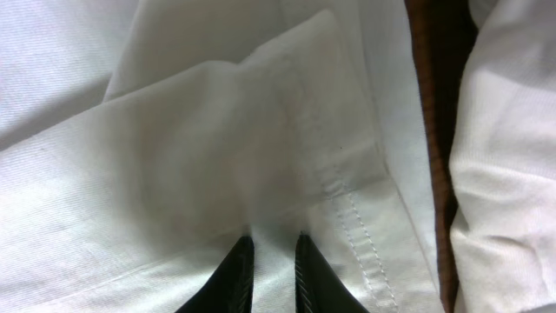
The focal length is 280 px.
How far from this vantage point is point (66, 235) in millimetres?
89

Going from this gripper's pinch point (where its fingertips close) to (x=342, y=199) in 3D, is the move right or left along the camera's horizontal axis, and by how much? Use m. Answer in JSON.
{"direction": "right", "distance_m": 0.022}

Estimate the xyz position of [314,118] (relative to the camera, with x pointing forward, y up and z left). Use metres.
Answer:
(0.083, 0.011, -0.011)

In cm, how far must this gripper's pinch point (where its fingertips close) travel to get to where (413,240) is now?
4.8

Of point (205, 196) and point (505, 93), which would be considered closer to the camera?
point (505, 93)

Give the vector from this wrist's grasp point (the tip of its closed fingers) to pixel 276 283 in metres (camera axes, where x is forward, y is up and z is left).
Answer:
(0.003, -0.010, -0.001)

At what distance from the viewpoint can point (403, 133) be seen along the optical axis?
0.086 meters

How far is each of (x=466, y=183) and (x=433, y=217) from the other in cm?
1.9

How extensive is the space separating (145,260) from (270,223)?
0.142ft

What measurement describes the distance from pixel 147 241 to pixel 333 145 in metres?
0.067

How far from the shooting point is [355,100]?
0.269 feet

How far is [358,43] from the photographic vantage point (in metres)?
0.078

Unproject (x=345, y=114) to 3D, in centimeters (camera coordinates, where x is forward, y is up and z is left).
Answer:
(8.3, 1.2, -2.1)

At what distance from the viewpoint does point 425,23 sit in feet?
0.258

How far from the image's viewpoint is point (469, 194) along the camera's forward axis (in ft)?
0.275

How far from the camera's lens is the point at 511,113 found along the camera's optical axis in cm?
6.7

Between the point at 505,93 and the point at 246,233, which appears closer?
the point at 505,93

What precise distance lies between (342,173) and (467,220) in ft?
0.137

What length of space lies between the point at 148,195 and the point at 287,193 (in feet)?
0.141

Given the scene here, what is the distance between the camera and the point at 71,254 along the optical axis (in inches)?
3.55

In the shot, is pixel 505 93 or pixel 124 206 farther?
pixel 124 206

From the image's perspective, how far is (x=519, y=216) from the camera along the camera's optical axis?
0.085 meters

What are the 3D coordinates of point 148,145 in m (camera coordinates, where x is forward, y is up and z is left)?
(0.083, 0.003, 0.037)
